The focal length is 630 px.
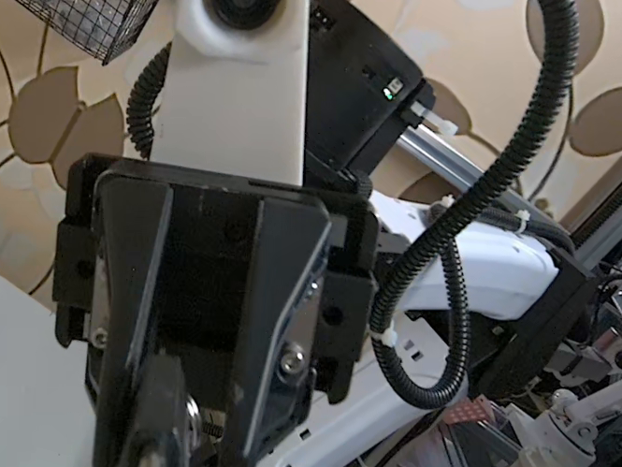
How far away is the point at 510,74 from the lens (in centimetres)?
73.8

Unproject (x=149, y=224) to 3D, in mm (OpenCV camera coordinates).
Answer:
(-44, -2, 165)

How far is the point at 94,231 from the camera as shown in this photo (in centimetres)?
18.8

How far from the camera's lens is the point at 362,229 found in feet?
0.700

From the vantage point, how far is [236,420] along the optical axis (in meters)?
0.146

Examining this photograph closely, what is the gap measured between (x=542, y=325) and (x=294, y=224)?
0.374 m

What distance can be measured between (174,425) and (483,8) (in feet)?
2.234

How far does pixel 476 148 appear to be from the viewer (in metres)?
0.767

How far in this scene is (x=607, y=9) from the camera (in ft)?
2.361

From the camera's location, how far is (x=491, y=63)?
0.732 meters

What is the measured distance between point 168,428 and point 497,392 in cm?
45.2

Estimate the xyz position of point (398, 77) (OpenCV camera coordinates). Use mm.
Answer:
(32, -59, 261)

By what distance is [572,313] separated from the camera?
506 mm

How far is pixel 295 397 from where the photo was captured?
19.8 cm

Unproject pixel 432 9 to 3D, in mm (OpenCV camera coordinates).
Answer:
(123, -227, 706)
